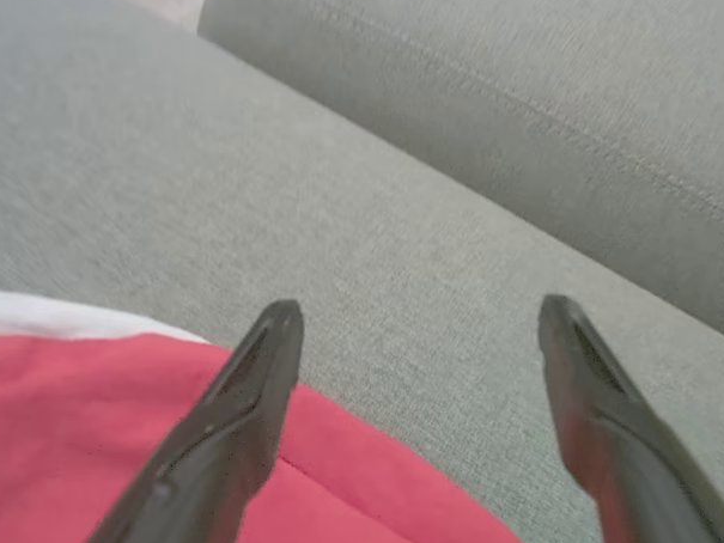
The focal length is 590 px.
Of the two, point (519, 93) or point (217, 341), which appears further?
point (519, 93)

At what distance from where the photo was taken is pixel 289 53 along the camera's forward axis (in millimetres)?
435

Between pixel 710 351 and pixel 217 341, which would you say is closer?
pixel 217 341

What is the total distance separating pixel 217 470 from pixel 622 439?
52mm

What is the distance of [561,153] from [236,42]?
0.849 feet

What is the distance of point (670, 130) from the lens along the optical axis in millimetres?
356

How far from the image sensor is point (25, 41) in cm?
28.5

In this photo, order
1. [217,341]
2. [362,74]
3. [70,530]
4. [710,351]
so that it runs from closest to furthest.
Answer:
[70,530] → [217,341] → [710,351] → [362,74]

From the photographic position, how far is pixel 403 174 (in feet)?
0.871

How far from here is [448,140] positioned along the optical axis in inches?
15.93

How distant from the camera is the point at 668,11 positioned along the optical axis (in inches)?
15.66

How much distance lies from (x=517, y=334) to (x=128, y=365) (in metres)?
0.132

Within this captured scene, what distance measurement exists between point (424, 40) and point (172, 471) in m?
0.372

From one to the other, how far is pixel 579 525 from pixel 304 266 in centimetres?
12.8

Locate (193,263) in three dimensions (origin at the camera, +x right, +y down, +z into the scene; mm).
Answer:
(-60, -3, 217)

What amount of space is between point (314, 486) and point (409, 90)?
0.304 m

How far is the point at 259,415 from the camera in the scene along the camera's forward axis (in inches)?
3.41

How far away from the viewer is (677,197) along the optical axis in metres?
0.354

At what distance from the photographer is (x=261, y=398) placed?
88 millimetres

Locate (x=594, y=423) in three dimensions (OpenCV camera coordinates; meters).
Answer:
(0.032, 0.021, 0.078)

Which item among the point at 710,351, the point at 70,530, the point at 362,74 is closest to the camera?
the point at 70,530

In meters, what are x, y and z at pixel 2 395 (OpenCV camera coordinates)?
(-0.095, 0.033, 0.164)

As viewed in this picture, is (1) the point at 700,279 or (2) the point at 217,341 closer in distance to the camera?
(2) the point at 217,341
